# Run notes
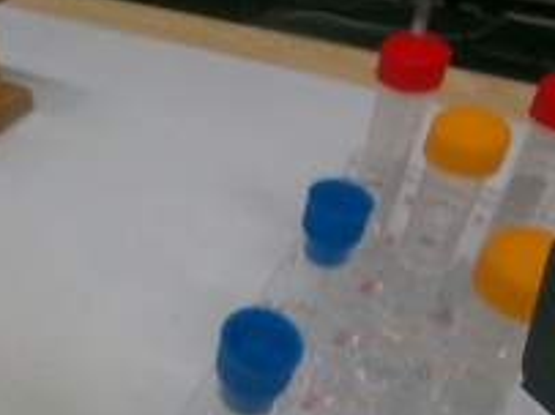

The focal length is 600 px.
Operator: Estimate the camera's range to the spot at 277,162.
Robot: 362 mm
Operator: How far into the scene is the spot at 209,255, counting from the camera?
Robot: 297 mm
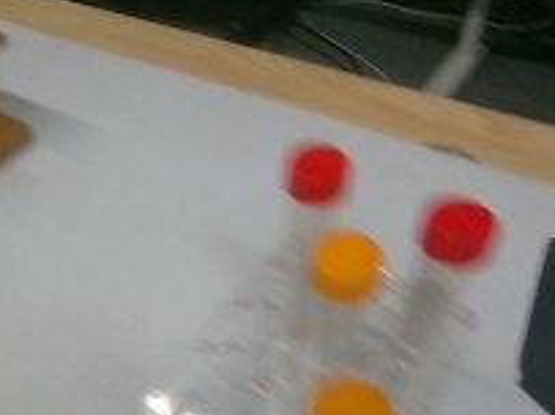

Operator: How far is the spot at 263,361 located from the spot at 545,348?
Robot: 131 mm
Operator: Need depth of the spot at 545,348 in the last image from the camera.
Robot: 91 mm
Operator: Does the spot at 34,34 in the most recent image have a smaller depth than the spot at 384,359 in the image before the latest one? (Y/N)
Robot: N
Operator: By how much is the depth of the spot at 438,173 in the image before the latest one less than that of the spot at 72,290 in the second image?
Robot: 134 mm
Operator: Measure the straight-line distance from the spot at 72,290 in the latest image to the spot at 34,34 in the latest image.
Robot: 322 mm
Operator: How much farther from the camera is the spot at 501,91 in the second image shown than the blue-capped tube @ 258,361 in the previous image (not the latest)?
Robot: 1520 mm
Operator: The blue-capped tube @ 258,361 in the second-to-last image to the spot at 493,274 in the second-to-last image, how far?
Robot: 55 mm
